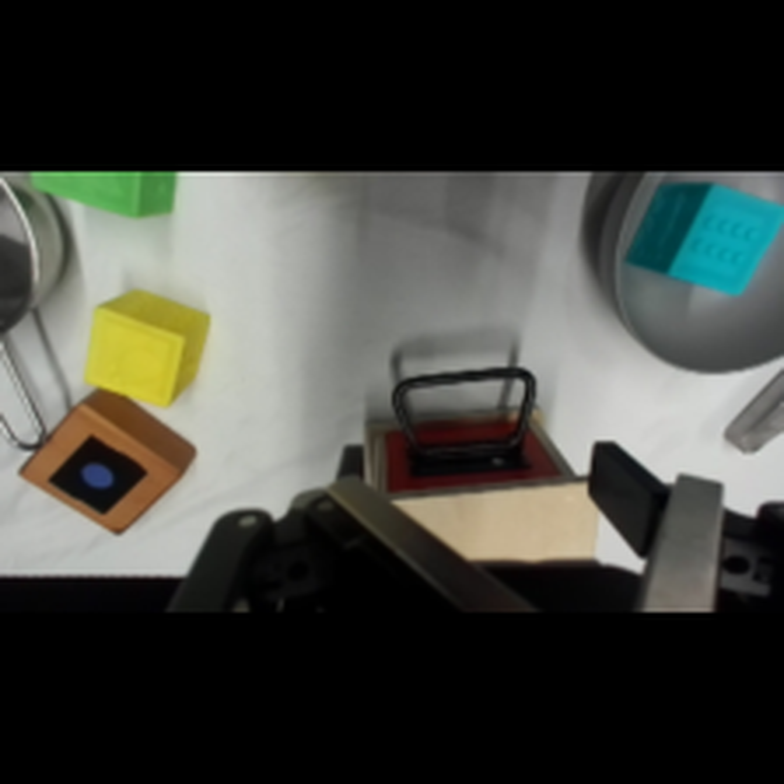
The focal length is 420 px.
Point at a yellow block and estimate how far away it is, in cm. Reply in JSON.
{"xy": [145, 348], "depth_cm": 28.1}
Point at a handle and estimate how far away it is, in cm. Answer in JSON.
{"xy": [5, 358], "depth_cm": 29.3}
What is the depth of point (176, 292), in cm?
31.7
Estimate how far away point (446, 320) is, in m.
0.337
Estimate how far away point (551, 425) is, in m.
0.382
